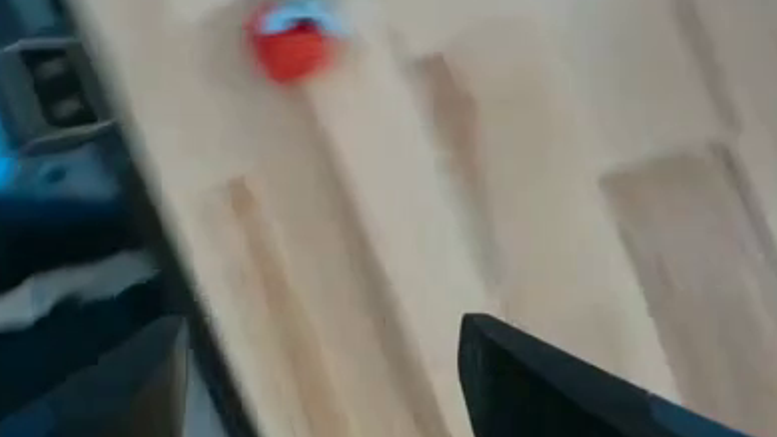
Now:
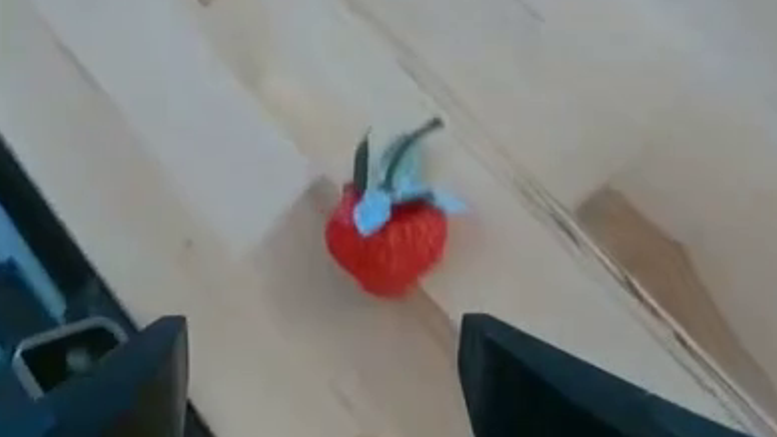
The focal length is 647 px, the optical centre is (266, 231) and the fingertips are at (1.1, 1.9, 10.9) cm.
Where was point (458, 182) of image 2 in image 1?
[350, 16]
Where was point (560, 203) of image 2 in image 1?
[410, 53]
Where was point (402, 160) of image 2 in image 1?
out of view
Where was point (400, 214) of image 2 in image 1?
[294, 27]
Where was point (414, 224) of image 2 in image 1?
[302, 38]
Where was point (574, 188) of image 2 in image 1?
[421, 47]
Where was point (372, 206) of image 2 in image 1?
[281, 16]
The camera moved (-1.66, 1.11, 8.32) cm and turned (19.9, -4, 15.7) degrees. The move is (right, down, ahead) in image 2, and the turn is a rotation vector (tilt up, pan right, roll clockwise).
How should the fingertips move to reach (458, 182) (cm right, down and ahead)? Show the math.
In image 1: (350, 16)
Lens distortion: small
Corrected for the turn = (350, 16) rotated by (-19.9, 4, -15.7) degrees = (361, 225)
Disparity in x = 361 - 458 = -97 px
Pixels from centre = 361 - 266 = 95 px
Depth = (focal length · move right - pixels from centre · move ahead) / disparity = (647 · (-1.66) - 95 · 8.32) / (-97) = (-1074.02 - 790.4) / (-97) = -1864.42 / (-97) = 19.2 cm
Right of the camera = (x - centre x) · depth / focal length = (458 - 266) · 19.2 / 647 = 5.7 cm
Down from the camera = (y - centre y) · depth / focal length = (182 - 231) · 19.2 / 647 = -1.5 cm
Offset = (right, down, depth) - fingertips = (5.7, -1.5, 19.2) - (1.1, 1.9, 10.9) = (4.6, -3.4, 8.3) cm
Would closing now pinch that exact spot? no
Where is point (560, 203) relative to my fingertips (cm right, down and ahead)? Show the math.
In image 1: (410, 53)
Lens distortion: small
Corrected for the turn = (410, 53) rotated by (-19.9, 4, -15.7) degrees = (429, 241)
Disparity in x = 429 - 560 = -131 px
Pixels from centre = 429 - 266 = 163 px
Depth = (focal length · move right - pixels from centre · move ahead) / disparity = (647 · (-1.66) - 163 · 8.32) / (-131) = (-1074.02 - 1356.16) / (-131) = -2430.18 / (-131) = 18.6 cm
Right of the camera = (x - centre x) · depth / focal length = (560 - 266) · 18.6 / 647 = 8.5 cm
Down from the camera = (y - centre y) · depth / focal length = (203 - 231) · 18.6 / 647 = -0.8 cm
Offset = (right, down, depth) - fingertips = (8.5, -0.8, 18.6) - (1.1, 1.9, 10.9) = (7.4, -2.7, 7.7) cm
Would closing now pinch that exact spot? no
